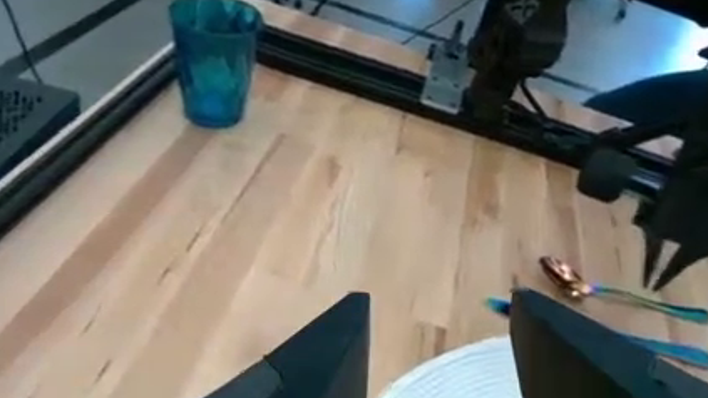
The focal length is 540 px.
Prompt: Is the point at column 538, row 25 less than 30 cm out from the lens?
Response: no

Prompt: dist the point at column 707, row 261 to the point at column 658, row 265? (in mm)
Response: ~150 mm

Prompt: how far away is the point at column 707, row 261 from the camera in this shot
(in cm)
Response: 60.0 cm, roughly.

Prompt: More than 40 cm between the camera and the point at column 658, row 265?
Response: yes

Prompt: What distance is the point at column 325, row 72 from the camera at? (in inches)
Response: Around 27.8 in.

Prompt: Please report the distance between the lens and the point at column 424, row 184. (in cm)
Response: The camera is 59.8 cm from the point at column 424, row 184.

